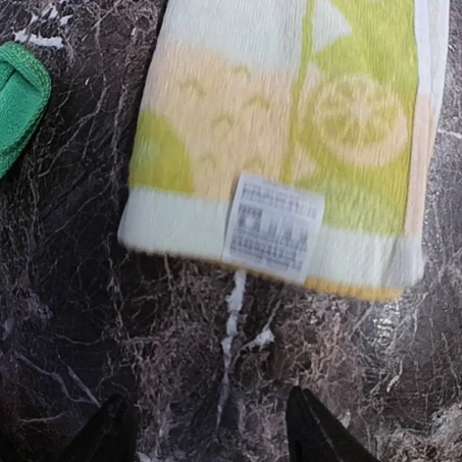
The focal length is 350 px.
Picture the gripper moving 10 cm forward the way it points: would its fingertips end up short of the lime towel at (301, 84)?

no

Does a move to the right take the gripper toward the lime towel at (301, 84)?

yes

Based on this camera view, which vertical direction (down or up) decreases the gripper's distance from the lime towel at (301, 84)?

up

